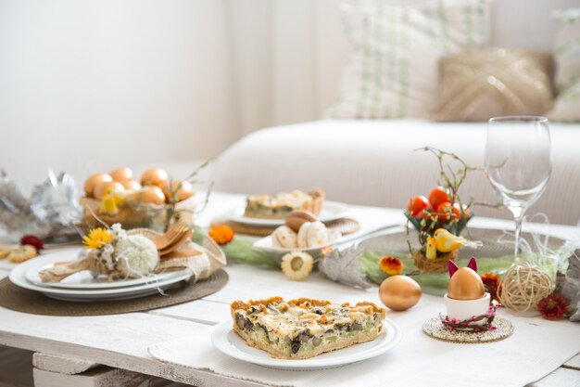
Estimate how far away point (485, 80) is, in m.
3.526
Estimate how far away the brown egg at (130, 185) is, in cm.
204.5
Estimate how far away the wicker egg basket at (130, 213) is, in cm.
193.7
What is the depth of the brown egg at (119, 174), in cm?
209.0
